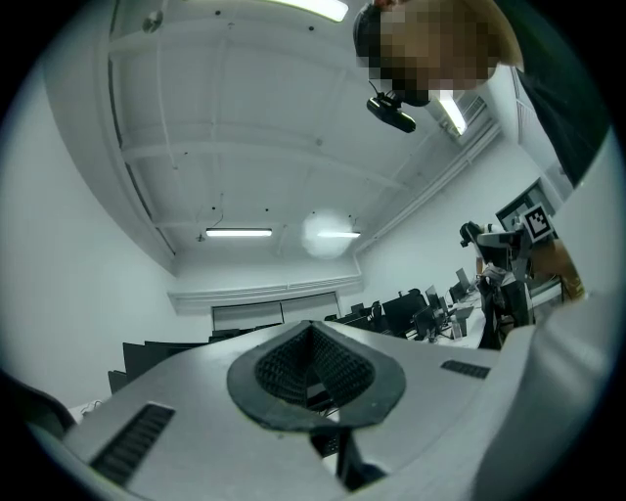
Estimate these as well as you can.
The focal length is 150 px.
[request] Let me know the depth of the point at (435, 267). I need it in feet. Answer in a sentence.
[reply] Looking through the camera, the point at (435, 267) is about 9.2 feet away.
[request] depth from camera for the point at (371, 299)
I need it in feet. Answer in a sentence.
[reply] In this image, the depth of the point at (371, 299) is roughly 14.7 feet.
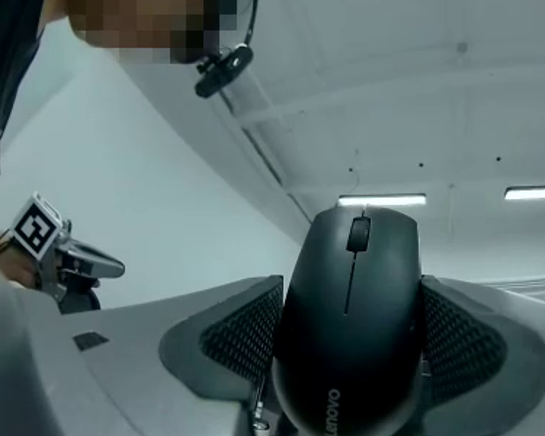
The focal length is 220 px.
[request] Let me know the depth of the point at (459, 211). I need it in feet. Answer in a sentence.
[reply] Looking through the camera, the point at (459, 211) is about 9.2 feet away.
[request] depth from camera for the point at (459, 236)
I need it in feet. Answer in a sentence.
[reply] In this image, the depth of the point at (459, 236) is roughly 9.3 feet.
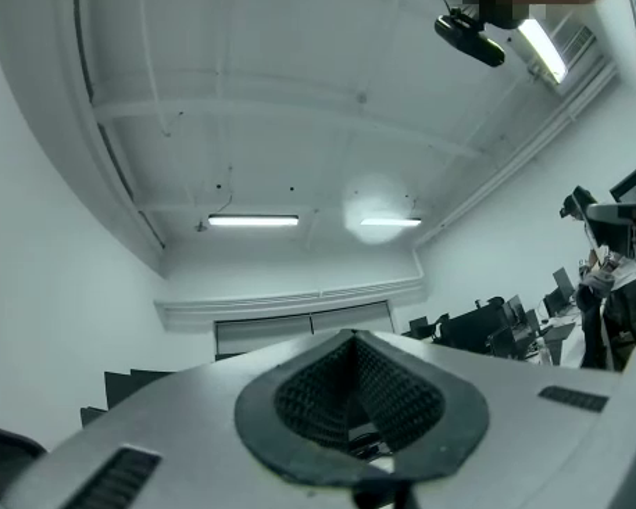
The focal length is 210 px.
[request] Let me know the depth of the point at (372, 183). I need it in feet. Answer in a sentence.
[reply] Looking through the camera, the point at (372, 183) is about 10.6 feet away.
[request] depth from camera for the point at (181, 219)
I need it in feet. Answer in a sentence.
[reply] In this image, the depth of the point at (181, 219) is roughly 11.1 feet.
